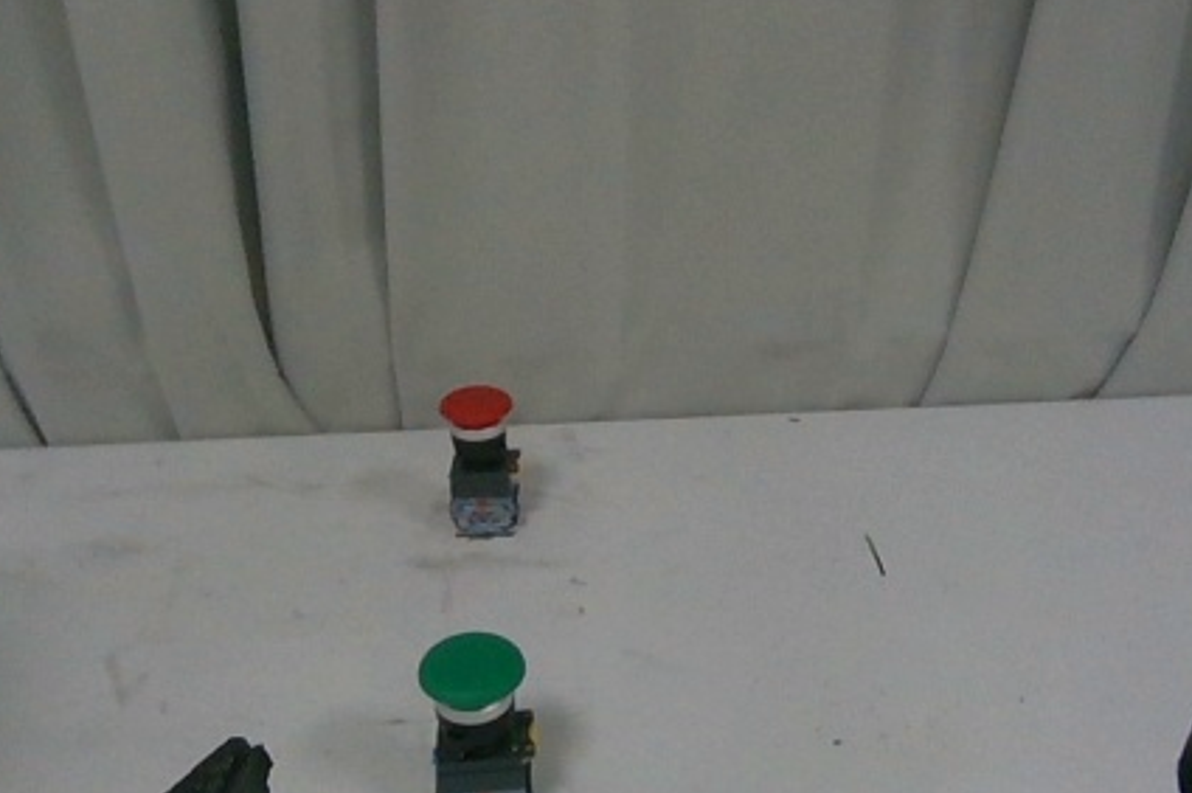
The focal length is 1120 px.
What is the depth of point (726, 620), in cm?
54.3
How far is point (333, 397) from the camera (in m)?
0.70
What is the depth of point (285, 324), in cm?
66.0
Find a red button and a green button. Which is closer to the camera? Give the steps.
Red button: at (479, 406), depth ≈ 58.3 cm
Green button: at (470, 673), depth ≈ 39.6 cm
Depths: 39.6 < 58.3
Closer to the camera: green button
